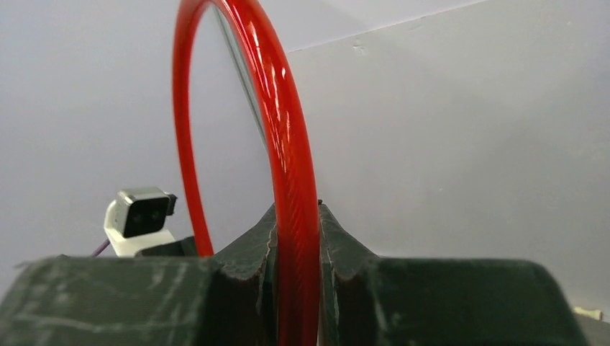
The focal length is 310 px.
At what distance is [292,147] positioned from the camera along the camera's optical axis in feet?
0.327

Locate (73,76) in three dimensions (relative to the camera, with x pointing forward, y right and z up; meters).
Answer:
(0.599, -0.455, 0.190)

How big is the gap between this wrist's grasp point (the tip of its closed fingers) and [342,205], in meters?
0.764

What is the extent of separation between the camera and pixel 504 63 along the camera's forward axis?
19.57 inches

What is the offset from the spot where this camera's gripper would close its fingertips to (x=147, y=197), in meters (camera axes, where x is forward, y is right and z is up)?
(0.144, -0.148, -0.005)

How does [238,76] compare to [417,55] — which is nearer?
[417,55]

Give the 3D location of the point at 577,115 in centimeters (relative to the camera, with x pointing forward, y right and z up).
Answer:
(46.8, 41.2, 8.9)

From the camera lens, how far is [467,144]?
59.5 centimetres

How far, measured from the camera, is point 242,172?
89.9 centimetres

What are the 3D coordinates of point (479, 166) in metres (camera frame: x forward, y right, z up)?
(0.599, 0.334, 0.015)

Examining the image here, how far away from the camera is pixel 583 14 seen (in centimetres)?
41.7

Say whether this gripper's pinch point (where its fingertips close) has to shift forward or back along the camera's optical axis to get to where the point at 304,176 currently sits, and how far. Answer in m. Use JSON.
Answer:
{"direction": "back", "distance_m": 0.049}

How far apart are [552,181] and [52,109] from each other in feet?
3.003

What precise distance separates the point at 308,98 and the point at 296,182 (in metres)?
0.719

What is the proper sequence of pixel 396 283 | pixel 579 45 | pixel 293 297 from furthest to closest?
pixel 579 45
pixel 293 297
pixel 396 283

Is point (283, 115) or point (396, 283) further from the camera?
point (283, 115)

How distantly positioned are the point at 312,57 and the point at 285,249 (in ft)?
2.266

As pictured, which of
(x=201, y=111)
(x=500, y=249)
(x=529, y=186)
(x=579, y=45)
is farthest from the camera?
(x=201, y=111)

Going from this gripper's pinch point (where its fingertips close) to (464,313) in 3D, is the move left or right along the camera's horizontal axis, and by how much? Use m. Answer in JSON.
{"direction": "right", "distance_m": 0.019}

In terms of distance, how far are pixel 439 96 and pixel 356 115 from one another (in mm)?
196

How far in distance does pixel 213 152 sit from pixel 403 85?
504 millimetres

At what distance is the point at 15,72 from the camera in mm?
542

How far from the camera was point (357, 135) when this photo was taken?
2.453ft

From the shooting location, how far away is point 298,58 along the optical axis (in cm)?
75.2

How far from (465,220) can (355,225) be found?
1.032ft

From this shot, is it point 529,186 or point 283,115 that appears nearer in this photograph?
point 283,115

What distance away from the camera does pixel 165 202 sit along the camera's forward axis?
1.008 feet
